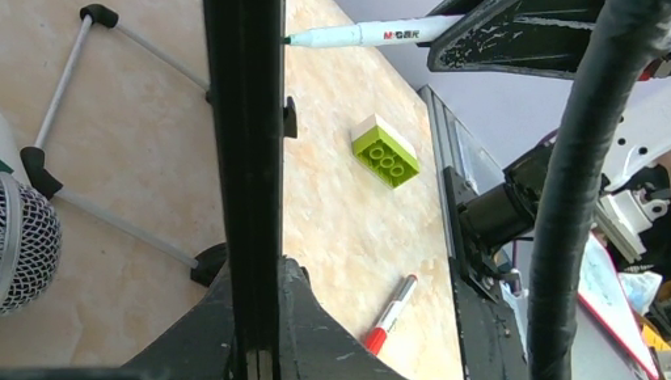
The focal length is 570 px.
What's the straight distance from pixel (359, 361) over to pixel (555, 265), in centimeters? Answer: ~4.0 centimeters.
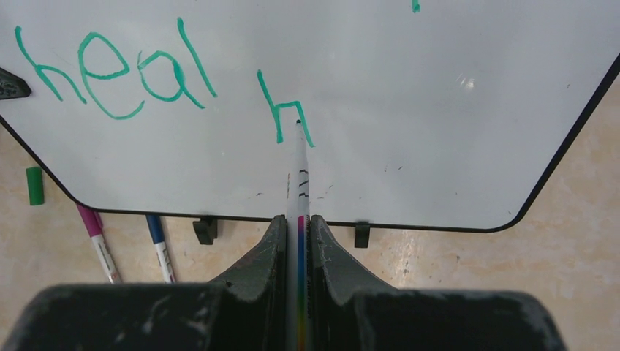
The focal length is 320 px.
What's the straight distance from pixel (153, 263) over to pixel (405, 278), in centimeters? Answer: ~26.4 centimeters.
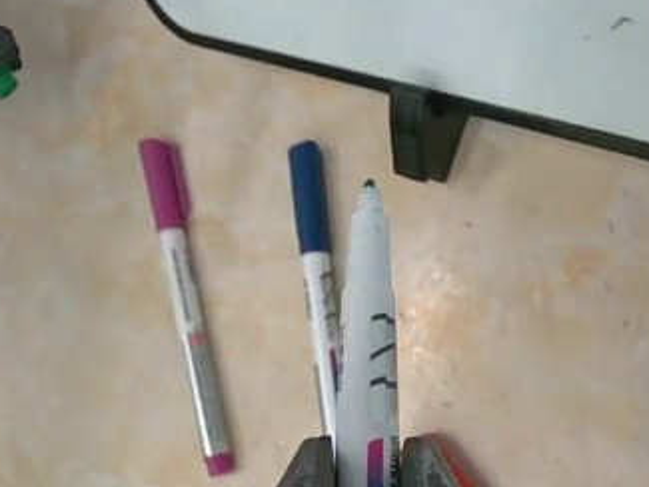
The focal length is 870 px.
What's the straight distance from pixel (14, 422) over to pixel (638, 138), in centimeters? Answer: ~30.4 centimeters.
